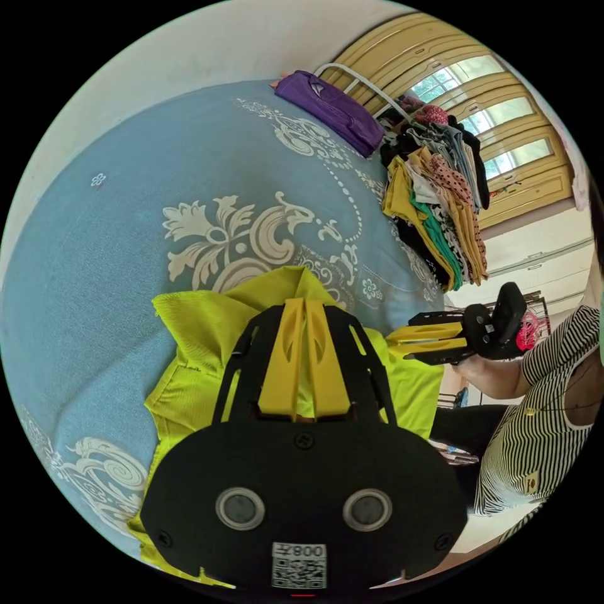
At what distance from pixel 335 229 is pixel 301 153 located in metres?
0.184

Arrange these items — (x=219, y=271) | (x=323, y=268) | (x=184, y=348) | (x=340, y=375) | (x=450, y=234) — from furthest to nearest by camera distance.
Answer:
1. (x=450, y=234)
2. (x=323, y=268)
3. (x=219, y=271)
4. (x=184, y=348)
5. (x=340, y=375)

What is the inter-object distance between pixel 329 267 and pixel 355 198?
20.9 centimetres

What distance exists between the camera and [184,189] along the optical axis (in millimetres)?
152

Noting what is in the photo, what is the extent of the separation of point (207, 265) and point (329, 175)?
310 mm

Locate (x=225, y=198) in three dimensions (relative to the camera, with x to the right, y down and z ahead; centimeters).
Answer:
(-9.9, -13.4, 18.1)

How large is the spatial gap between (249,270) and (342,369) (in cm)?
15.3

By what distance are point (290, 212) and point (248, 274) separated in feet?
0.383

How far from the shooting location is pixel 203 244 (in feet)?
0.533

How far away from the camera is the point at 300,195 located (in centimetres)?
25.1

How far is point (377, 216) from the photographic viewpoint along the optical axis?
1.240ft

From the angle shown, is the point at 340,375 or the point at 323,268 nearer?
the point at 340,375

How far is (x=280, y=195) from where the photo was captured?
0.229m

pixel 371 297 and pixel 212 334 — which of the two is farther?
pixel 371 297

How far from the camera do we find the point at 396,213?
369 millimetres

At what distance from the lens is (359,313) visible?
11.27 inches

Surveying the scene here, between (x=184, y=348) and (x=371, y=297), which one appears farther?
(x=371, y=297)

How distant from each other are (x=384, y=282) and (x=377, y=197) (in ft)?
0.828

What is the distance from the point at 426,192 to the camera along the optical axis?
1.085ft

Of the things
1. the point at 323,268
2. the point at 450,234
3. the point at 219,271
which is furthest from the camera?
the point at 450,234

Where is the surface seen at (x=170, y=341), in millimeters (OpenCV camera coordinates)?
(-118, 30, 125)

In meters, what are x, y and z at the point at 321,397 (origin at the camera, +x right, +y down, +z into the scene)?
(0.006, 0.036, 0.065)

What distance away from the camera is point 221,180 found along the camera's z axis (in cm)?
18.0
